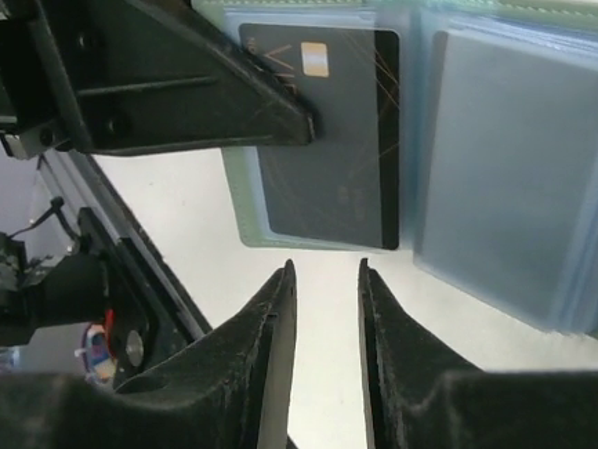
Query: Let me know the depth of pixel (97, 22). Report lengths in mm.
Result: Roughly 185 millimetres.
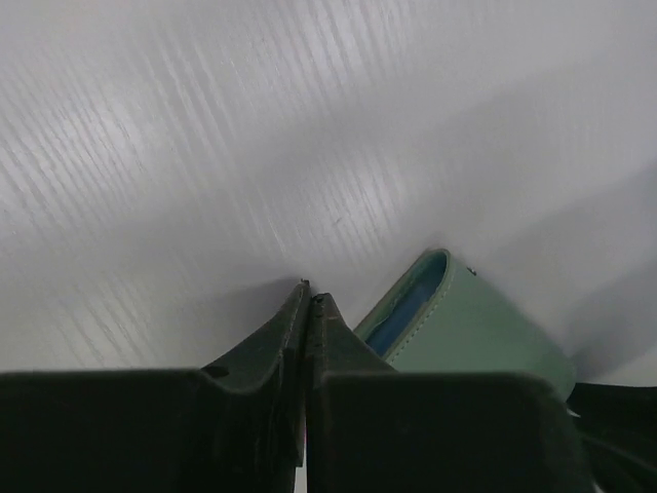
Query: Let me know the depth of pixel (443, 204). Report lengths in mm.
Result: Roughly 155 millimetres.
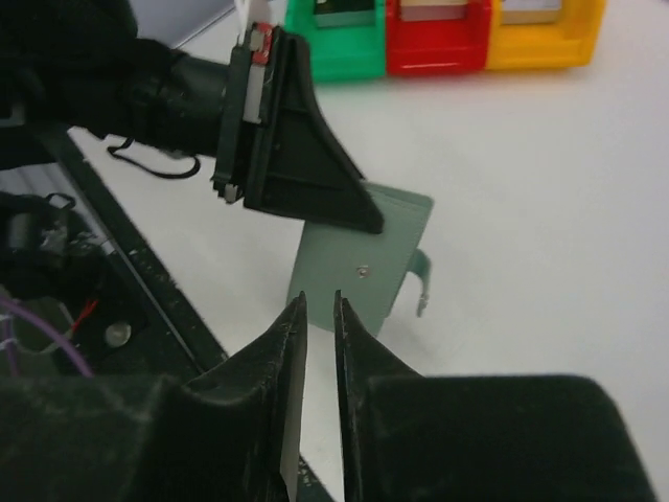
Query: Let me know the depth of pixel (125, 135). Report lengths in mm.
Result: Roughly 236 millimetres.
